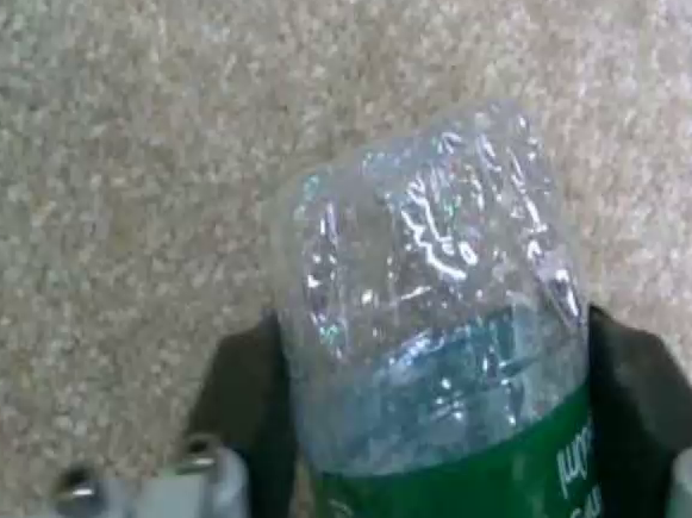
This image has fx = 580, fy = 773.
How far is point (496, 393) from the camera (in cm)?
9.9
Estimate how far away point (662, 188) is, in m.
0.171
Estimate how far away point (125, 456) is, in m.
0.120
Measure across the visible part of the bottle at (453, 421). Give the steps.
Actual size ≈ 5.5 cm
Opposite edges: (299, 445), (589, 401)
Apparent size = √((589 - 299)² + (445 - 401)²) = 293 px
